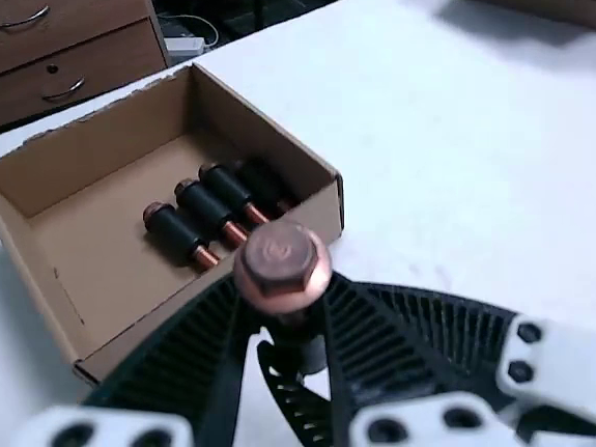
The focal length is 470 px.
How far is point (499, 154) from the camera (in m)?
0.303
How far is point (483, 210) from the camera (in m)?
0.278
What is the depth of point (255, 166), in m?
0.288
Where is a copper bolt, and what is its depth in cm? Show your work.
Pixel: (282, 270)
Edges: (249, 302), (315, 235)
Size in pixels = √((315 - 249)² + (302 - 235)²) = 94 px
Real size ≈ 2.3 cm
Depth = focal length × real size / size in pixels = 470 × 2.3 / 94 = 11.5 cm
